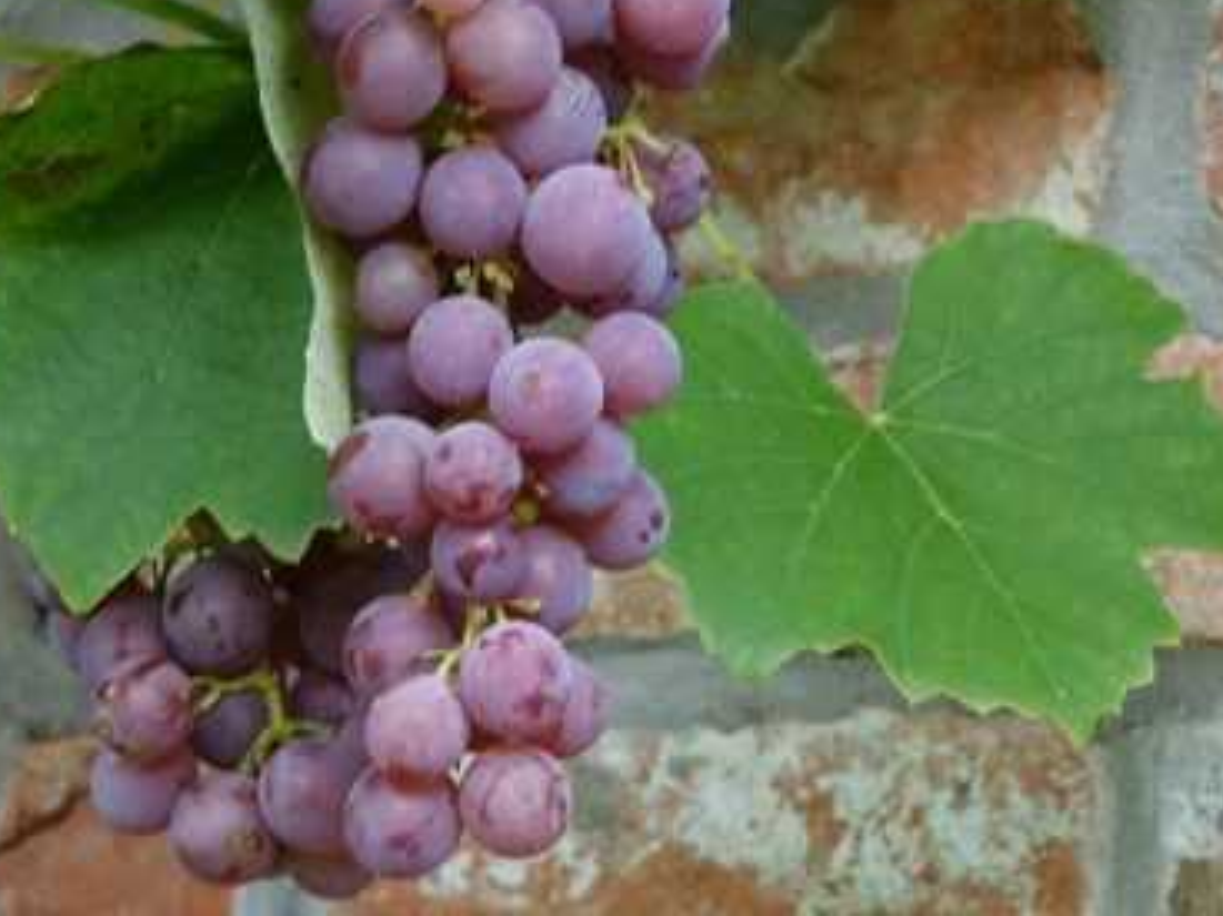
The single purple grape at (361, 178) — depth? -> 65.3 centimeters.
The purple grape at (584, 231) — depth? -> 64.0 centimeters.
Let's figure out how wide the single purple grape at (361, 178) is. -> 1.7 centimeters.
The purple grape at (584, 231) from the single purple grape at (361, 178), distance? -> 3.6 centimeters.
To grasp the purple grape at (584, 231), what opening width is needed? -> 1.9 centimeters.
